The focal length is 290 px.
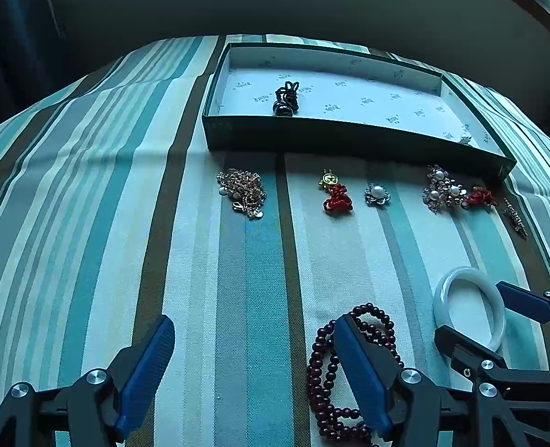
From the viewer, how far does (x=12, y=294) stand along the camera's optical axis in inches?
5.52

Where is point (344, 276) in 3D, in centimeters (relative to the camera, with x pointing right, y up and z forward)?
(4.4, -3.3, 17.2)

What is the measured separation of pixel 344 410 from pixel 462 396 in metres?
0.067

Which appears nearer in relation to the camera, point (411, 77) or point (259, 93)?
point (259, 93)

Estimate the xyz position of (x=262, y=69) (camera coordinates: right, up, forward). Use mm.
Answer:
(-14, 210, 348)

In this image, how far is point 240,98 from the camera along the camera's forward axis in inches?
11.48

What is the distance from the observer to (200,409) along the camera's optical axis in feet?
0.390

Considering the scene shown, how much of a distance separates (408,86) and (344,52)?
0.366 ft

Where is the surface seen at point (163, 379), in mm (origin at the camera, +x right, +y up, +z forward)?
(-58, -82, 126)

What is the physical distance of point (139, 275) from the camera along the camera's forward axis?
0.163 m

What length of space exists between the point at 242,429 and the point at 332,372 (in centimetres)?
5.5

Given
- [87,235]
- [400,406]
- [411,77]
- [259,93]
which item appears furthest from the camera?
[411,77]

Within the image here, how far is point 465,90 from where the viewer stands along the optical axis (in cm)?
47.5

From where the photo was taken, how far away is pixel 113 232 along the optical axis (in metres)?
0.180

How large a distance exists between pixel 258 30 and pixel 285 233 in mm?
753

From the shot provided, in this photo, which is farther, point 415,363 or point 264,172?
point 264,172

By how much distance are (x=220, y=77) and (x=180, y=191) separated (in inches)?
6.24

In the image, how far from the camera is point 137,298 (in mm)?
153

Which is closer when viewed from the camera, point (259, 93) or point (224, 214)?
point (224, 214)

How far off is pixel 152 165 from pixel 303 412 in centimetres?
21.4

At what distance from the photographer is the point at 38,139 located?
25.4 cm

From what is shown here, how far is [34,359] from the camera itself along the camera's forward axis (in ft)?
0.383

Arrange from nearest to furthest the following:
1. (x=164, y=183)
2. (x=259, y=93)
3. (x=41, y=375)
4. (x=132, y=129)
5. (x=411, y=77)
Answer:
(x=41, y=375) → (x=164, y=183) → (x=132, y=129) → (x=259, y=93) → (x=411, y=77)
